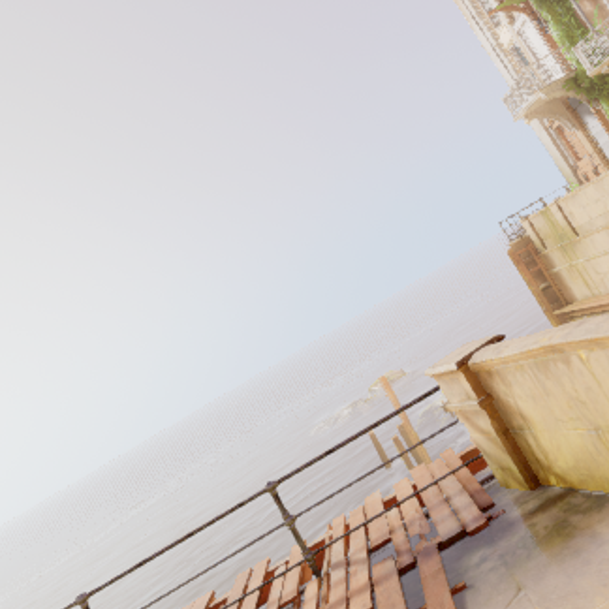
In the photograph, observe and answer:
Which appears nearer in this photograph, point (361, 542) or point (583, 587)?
point (583, 587)

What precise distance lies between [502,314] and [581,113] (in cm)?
5377

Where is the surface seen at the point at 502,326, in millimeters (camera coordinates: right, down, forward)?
(22668, 2102, 67678)

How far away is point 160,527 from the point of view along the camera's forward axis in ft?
233

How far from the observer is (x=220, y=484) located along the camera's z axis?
76408 mm

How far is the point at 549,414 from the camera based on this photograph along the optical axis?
4.42 metres

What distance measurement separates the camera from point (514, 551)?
4.31 m

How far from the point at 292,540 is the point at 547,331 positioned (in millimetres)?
35802

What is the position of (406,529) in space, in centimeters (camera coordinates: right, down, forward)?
(97, 203, 574)

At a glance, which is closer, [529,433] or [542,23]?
[529,433]

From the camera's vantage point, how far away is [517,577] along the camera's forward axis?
13.1 ft

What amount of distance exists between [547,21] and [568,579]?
24980 millimetres

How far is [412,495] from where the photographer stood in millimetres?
5728

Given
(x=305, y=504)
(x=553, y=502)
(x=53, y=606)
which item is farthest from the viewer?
(x=53, y=606)

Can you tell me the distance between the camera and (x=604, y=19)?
21.3 m

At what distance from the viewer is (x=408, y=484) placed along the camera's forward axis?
21.8ft

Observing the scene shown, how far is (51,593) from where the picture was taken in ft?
233

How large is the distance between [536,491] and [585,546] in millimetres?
1107

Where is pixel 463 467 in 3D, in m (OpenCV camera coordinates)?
(1.49, 1.47, 5.68)

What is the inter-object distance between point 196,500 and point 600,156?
62.8 meters

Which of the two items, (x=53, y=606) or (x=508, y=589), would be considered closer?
(x=508, y=589)

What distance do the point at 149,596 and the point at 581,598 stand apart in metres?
46.3

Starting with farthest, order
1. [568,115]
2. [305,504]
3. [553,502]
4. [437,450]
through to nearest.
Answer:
[305,504], [437,450], [568,115], [553,502]
